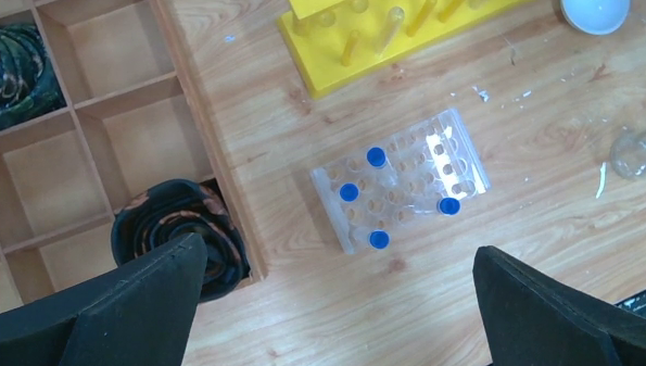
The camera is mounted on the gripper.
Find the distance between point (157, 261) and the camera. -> 118 mm
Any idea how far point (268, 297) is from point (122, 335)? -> 316 mm
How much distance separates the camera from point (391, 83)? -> 420 mm
